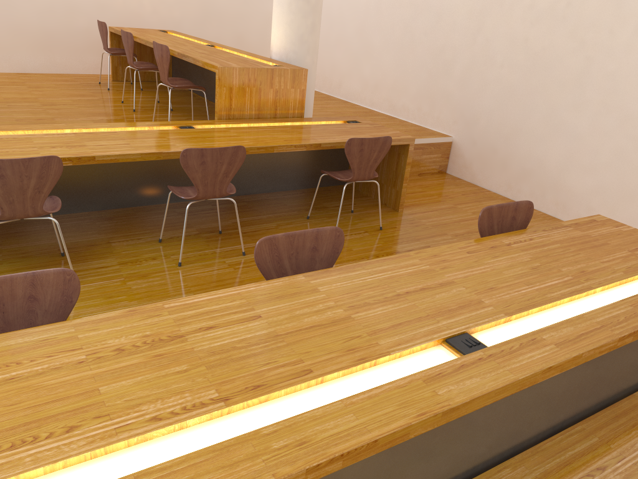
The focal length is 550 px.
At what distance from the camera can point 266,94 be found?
4.27m

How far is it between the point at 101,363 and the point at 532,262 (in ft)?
5.42

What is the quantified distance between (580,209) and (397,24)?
9.41ft

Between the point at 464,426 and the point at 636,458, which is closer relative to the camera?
the point at 464,426

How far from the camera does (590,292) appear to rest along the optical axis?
205 cm

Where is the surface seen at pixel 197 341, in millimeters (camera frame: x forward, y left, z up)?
(1506, 330, -278)

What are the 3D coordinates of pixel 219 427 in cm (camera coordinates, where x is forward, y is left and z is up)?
(125, 23, -42)

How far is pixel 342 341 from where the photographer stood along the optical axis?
1576 millimetres

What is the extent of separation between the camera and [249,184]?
4.43 metres

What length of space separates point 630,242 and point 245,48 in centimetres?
645

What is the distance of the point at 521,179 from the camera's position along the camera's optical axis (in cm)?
493

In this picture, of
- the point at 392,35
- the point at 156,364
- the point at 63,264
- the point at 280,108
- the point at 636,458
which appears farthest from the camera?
the point at 392,35

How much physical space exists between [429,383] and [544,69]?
3964 mm

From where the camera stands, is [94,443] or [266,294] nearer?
[94,443]

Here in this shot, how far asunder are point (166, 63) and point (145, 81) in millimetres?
2767

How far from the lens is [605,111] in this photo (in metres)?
4.22

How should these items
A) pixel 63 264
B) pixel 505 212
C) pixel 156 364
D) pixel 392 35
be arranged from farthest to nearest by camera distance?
1. pixel 392 35
2. pixel 63 264
3. pixel 505 212
4. pixel 156 364

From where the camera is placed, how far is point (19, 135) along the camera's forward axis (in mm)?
3212

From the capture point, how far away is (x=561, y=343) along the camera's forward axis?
5.51 feet

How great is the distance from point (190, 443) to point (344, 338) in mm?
551

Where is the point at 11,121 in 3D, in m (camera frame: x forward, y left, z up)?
(4.40, 2.45, 0.94)

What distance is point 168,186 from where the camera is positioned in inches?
128

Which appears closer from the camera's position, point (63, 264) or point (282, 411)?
point (282, 411)
